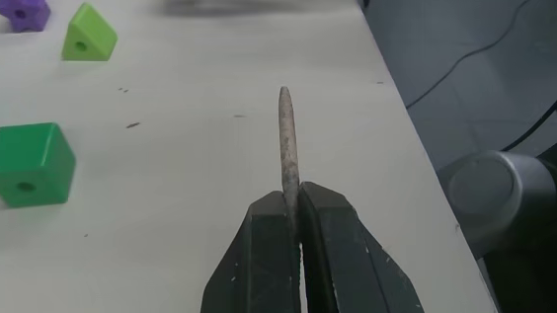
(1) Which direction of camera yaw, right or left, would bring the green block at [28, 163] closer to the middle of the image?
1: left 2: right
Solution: 1: left
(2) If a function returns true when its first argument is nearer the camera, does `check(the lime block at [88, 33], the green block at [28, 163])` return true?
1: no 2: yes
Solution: 1: no
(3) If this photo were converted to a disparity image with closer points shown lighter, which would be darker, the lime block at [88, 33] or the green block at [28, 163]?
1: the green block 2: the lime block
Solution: 2: the lime block
